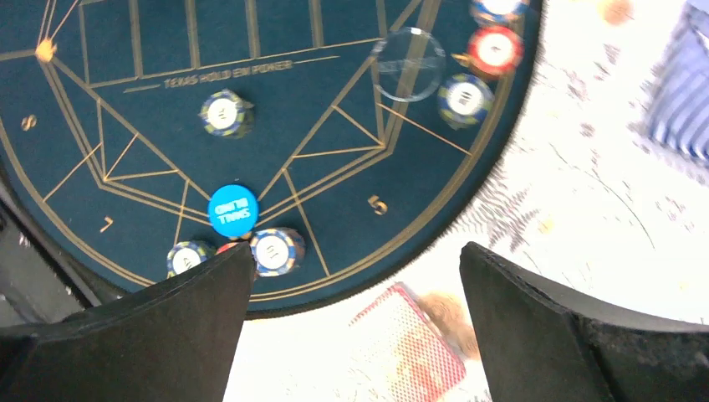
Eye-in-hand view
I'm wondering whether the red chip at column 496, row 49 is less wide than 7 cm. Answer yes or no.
Yes.
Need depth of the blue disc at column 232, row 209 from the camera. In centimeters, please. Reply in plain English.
In this image, the depth of the blue disc at column 232, row 209 is roughly 34.3 cm.
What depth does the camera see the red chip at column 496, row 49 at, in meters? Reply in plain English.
Relative to the camera, the red chip at column 496, row 49 sits at a depth of 0.297 m.
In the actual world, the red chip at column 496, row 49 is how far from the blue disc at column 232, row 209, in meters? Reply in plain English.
The distance from the red chip at column 496, row 49 to the blue disc at column 232, row 209 is 0.272 m.
